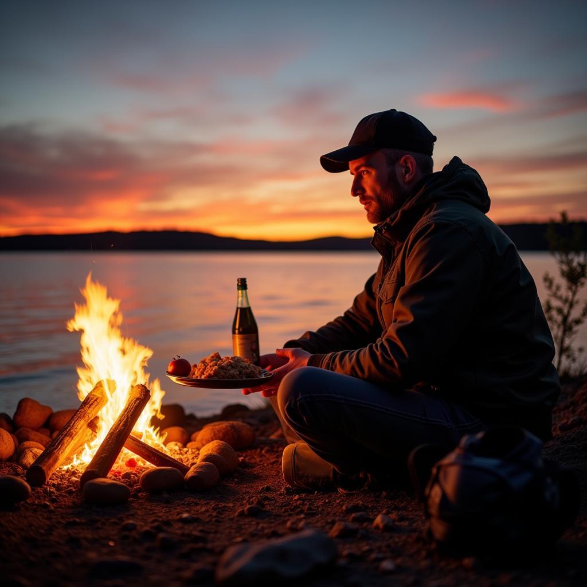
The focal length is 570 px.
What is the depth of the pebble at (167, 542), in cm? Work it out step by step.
Edge pixels: (155, 541), (177, 541)
True size ≈ 11.3 cm
Apparent size = 177 − 155 = 22 px
Depth = focal length × true size ÷ apparent size = 570 × 11.3 ÷ 22 = 292.8 cm
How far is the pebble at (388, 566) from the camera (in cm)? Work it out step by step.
Edge pixels: (379, 566), (396, 566)
True size ≈ 8.1 cm
Apparent size = 396 − 379 = 17 px
Depth = focal length × true size ÷ apparent size = 570 × 8.1 ÷ 17 = 271.6 cm
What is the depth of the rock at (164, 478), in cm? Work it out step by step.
Edge pixels: (139, 482), (183, 476)
True size ≈ 32.1 cm
Apparent size = √((183 − 139)² + (482 − 476)²) = 44 px
Depth = focal length × true size ÷ apparent size = 570 × 32.1 ÷ 44 = 415.8 cm
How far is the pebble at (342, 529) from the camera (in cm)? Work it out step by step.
Edge pixels: (329, 530), (358, 530)
True size ≈ 15.4 cm
Apparent size = 358 − 329 = 29 px
Depth = focal length × true size ÷ apparent size = 570 × 15.4 ÷ 29 = 302.7 cm
